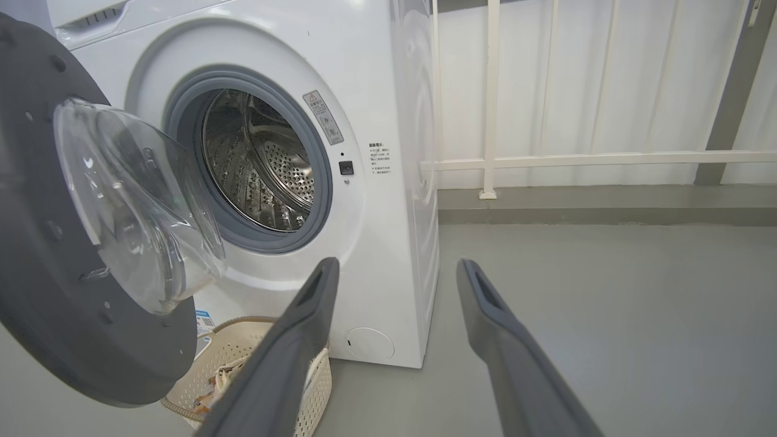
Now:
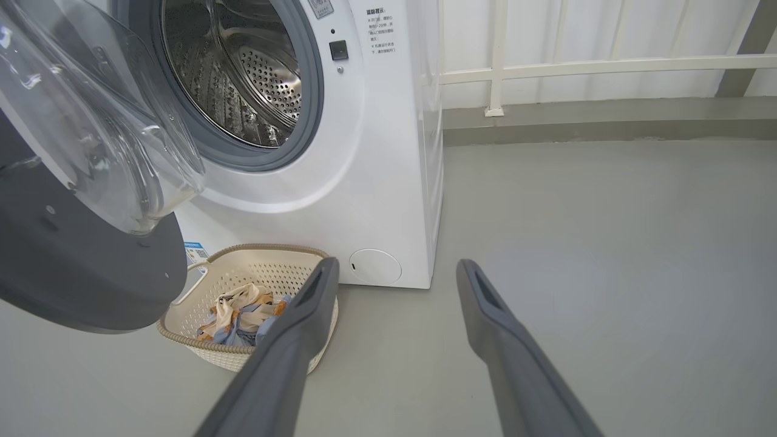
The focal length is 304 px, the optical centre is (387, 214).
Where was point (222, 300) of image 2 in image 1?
[222, 371]
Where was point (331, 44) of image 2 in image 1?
[340, 162]
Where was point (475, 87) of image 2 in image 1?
[470, 173]
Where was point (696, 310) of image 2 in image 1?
[675, 402]
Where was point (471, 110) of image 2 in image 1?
[467, 191]
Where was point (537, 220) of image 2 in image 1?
[526, 303]
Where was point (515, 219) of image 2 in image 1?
[505, 300]
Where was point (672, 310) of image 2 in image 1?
[653, 401]
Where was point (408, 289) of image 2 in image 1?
[400, 369]
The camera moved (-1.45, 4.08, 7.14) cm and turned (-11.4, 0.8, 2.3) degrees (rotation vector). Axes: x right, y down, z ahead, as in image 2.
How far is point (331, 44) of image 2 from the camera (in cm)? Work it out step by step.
In image 1: (340, 162)
Lens distortion: small
Without the rotation = (340, 162) rotated by (11.4, -0.8, -2.3) degrees = (329, 99)
Disparity in y = 99 − 44 = 55 px
Pixels from centre = 99 − 214 = -115 px
Depth = (focal length × move down − pixels from centre × move ahead) / disparity = (304 × 4.08 − (-115) × 7.14) / 55 = (1240.32 − (-821.1)) / 55 = 2061.42 / 55 = 37.5 cm
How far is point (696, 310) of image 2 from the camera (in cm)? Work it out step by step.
In image 1: (675, 402)
Lens distortion: too large to triangulate
Depth ≈ 48.6 cm
